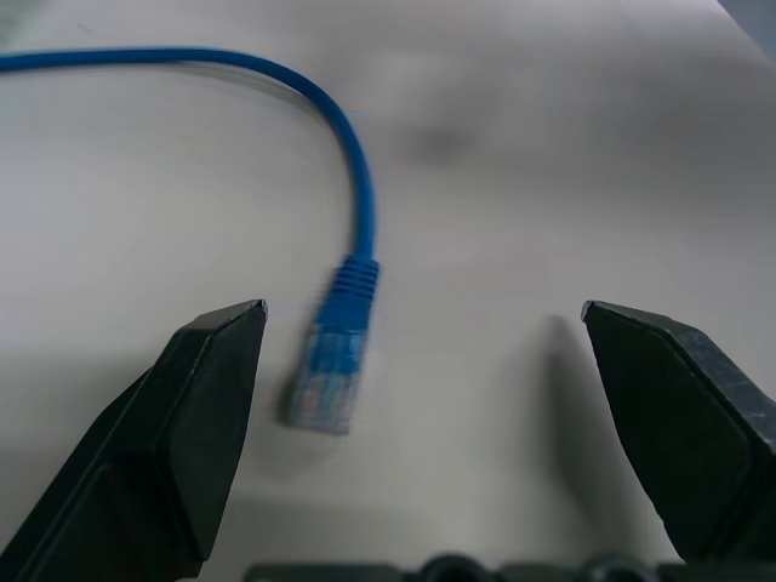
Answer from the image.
**Guess the length of the plug at pixel (324, 391). A rough figure will do. Reply in plain English.**
The span of the plug at pixel (324, 391) along its longest direction is 39 millimetres.

**What's the minimum gripper opening that fits around the plug at pixel (324, 391)? A rough figure will do. Reply in plain English.**
The estimated width of the plug at pixel (324, 391) is 11 millimetres.

**Need depth of the plug at pixel (324, 391) from the camera. A rough figure will do. Reply in plain English.**
The camera's distance to the plug at pixel (324, 391) comes out to 93 millimetres.

